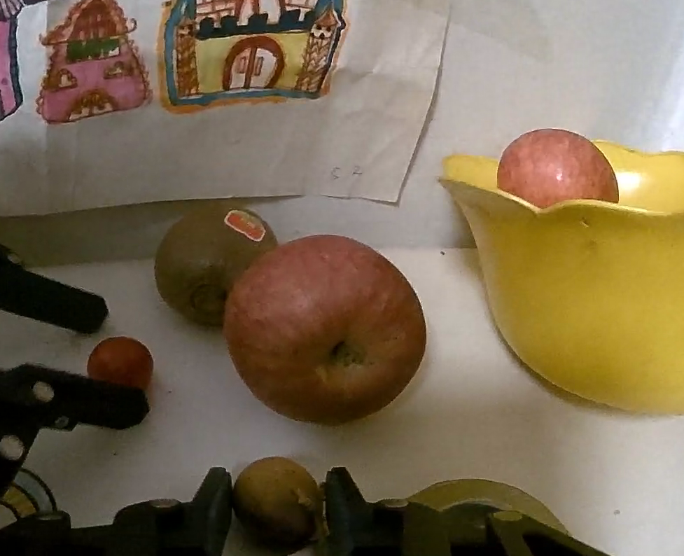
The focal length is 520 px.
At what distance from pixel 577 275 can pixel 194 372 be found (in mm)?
153

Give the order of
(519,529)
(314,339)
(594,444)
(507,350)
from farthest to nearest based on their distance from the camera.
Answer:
(507,350), (594,444), (314,339), (519,529)

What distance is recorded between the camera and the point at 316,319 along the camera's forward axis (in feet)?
0.54

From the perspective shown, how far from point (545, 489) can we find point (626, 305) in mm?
85

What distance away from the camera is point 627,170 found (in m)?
0.30

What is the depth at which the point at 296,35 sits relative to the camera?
22.4cm

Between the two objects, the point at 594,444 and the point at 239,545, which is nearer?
the point at 239,545

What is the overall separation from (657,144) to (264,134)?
30.2cm

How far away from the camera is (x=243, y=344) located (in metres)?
0.17

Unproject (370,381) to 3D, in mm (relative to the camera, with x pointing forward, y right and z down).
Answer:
(177, 10, 35)

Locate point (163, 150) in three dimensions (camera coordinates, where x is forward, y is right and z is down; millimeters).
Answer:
(231, -81, -62)

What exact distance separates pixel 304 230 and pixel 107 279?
0.359 ft

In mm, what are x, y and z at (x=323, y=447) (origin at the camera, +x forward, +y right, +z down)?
(191, -6, 64)

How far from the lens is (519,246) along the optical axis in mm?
186

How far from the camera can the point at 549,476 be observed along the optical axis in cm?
19.9

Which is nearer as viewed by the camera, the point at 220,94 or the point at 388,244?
the point at 220,94

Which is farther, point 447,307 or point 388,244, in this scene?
point 388,244

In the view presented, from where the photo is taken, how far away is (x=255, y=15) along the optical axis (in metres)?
0.21

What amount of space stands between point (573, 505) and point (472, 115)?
209mm

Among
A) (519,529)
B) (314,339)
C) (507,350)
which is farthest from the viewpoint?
(507,350)

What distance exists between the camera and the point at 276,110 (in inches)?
9.54

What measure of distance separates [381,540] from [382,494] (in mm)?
88

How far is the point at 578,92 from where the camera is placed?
0.30 meters
